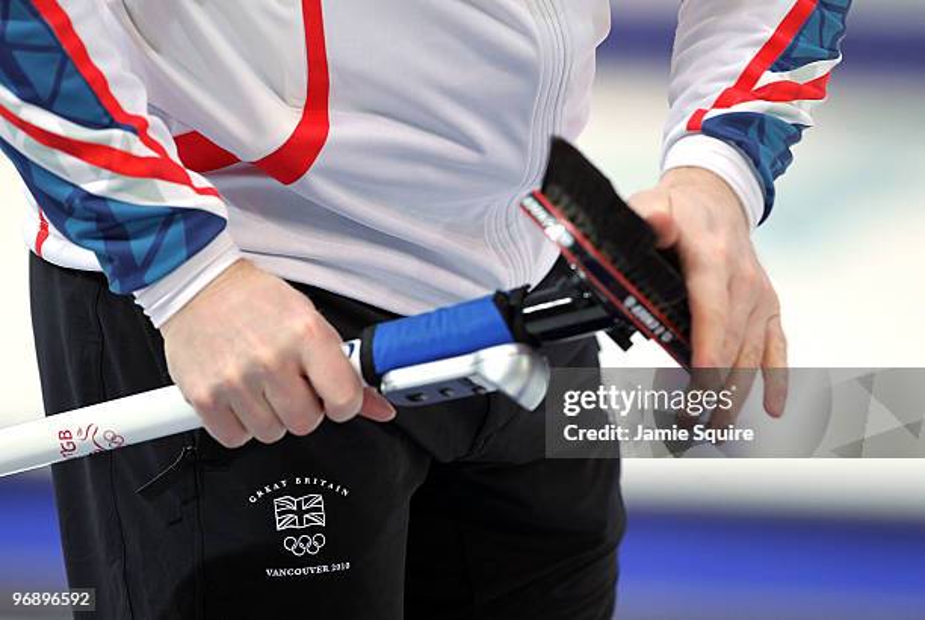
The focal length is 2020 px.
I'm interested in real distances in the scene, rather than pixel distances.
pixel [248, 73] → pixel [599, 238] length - 0.3 m
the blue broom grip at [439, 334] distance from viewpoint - 1.4 m
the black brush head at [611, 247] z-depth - 1.3 m
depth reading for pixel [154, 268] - 1.4 m
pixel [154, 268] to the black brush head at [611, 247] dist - 0.3 m
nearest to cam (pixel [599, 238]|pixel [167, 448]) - pixel [599, 238]
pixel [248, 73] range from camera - 1.5 m
